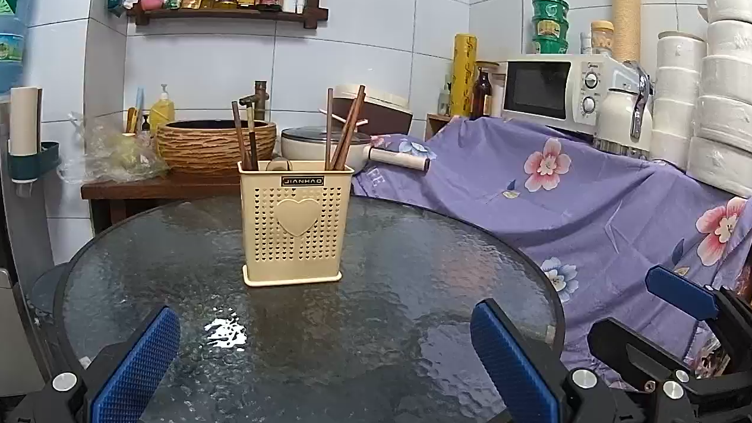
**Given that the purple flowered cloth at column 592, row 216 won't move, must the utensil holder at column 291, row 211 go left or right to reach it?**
right

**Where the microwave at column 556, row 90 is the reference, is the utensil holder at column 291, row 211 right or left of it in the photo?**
left

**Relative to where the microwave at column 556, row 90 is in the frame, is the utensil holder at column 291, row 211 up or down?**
down

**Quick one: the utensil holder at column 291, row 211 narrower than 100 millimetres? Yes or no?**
no

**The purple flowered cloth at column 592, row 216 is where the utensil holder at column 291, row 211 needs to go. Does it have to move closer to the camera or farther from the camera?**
farther

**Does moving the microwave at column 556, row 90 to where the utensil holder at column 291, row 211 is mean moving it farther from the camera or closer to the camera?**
closer

